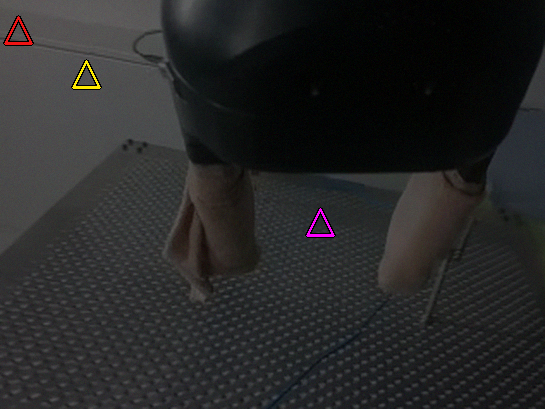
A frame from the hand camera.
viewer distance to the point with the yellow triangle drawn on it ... 149cm
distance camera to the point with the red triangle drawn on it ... 147cm
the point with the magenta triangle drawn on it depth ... 92cm
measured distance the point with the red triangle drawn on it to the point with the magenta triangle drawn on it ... 108cm
